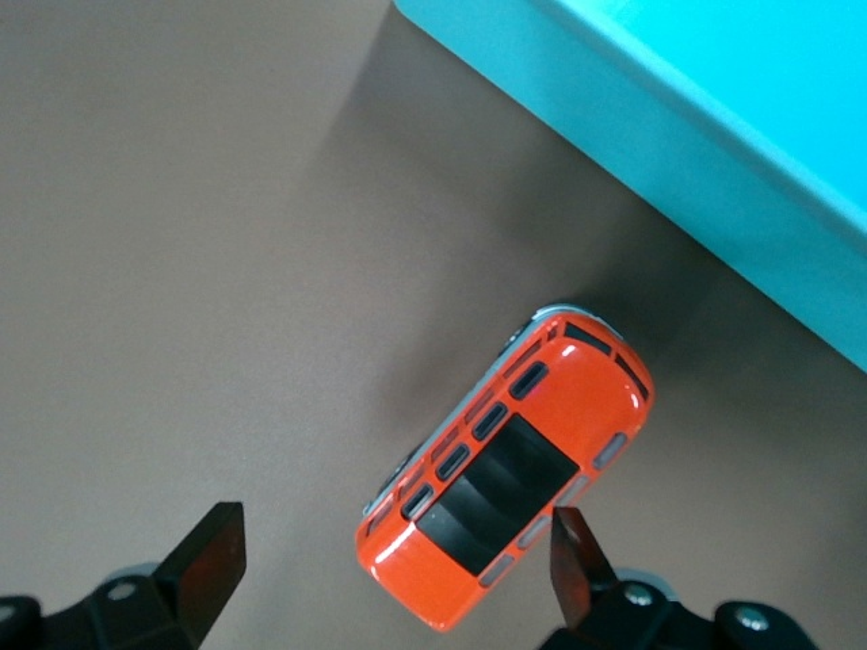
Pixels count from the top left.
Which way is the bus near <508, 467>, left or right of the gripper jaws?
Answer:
right
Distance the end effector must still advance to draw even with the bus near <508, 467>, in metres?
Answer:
~0.006 metres
